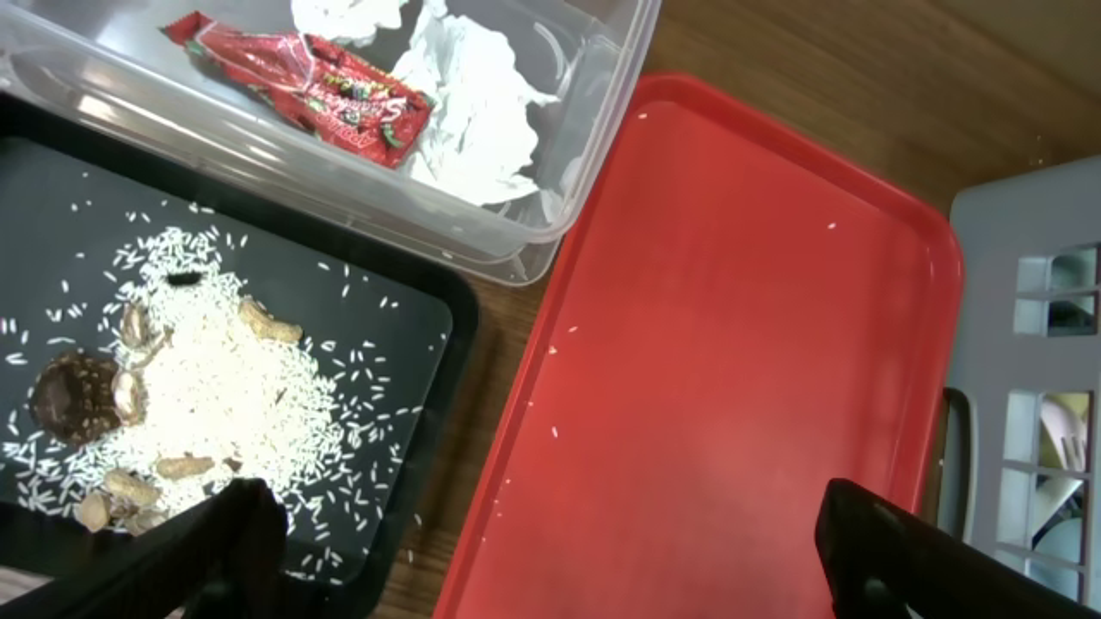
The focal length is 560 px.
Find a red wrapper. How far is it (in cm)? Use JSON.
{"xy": [331, 93], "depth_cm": 30.2}
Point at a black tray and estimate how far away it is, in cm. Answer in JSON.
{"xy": [66, 165], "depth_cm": 28.0}
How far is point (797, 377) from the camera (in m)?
0.38
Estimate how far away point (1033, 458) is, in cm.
35.5
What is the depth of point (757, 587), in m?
0.36
